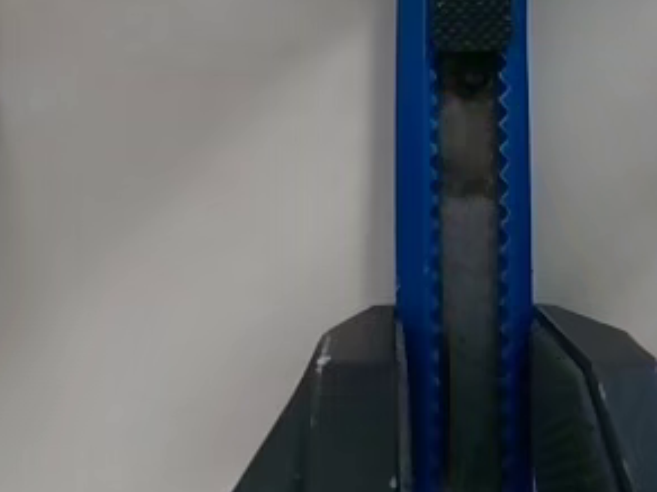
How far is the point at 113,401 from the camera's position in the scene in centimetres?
11.0

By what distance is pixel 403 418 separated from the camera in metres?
0.070

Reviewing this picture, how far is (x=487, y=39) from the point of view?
95 millimetres

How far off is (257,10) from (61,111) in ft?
0.092

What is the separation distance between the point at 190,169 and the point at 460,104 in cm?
3.7

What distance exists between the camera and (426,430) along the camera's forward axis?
0.091m

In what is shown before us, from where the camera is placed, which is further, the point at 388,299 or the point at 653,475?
the point at 388,299

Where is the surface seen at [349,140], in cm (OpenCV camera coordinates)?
(0.3, -1.3, 11.4)

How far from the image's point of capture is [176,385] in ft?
0.362

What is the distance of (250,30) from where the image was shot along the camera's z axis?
116 mm

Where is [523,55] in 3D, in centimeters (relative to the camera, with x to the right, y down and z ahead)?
(2.1, -2.1, 9.7)

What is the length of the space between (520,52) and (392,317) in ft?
0.109

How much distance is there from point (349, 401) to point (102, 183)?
5.6 centimetres

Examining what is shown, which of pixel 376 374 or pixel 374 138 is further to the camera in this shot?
pixel 374 138

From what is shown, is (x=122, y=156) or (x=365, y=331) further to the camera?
(x=122, y=156)

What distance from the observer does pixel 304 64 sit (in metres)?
0.116

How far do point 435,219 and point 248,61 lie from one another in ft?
0.120

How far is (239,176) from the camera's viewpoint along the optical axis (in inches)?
4.50

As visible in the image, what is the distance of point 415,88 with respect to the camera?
96 mm

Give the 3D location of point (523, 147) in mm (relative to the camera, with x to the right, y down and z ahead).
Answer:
(21, -11, 96)
